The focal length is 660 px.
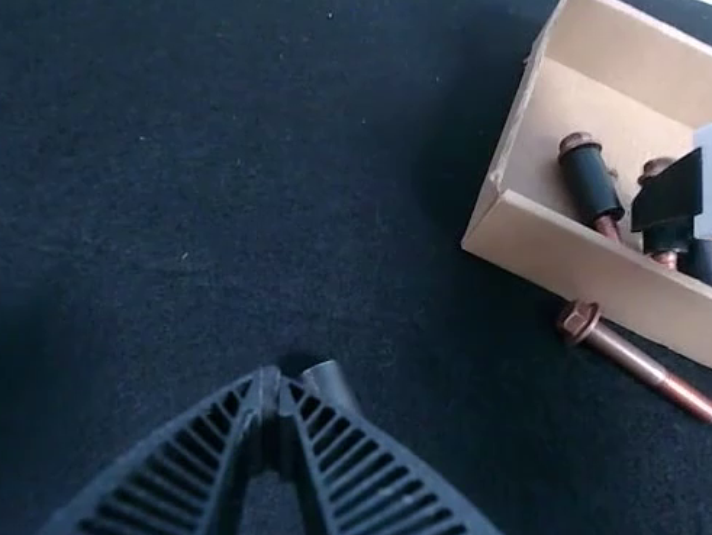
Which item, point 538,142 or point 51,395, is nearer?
point 51,395

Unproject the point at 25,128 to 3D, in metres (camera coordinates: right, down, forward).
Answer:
(-0.125, -0.053, 0.248)

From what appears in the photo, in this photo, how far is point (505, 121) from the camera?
32.5 cm

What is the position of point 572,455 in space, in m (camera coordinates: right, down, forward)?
(0.079, 0.069, 0.242)

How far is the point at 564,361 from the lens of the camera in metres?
0.264

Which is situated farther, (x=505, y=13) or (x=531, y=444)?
(x=505, y=13)

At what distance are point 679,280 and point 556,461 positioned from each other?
82 millimetres

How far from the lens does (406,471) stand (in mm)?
97

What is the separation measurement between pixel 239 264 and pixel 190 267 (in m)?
0.018

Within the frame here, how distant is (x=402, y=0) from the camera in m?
0.338

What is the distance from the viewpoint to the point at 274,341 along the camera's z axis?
0.236 m

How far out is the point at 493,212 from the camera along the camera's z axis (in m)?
0.256

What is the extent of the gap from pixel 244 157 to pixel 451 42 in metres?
0.133

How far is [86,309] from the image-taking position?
8.91 inches

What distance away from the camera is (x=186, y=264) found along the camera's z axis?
0.796ft

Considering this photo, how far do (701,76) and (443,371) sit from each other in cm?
19.7

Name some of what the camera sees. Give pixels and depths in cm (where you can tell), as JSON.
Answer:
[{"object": "loose black sleeve", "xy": [324, 380]}, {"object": "box wall", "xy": [611, 277], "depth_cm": 26.1}, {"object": "loose bolt", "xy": [638, 371], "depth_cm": 26.4}]
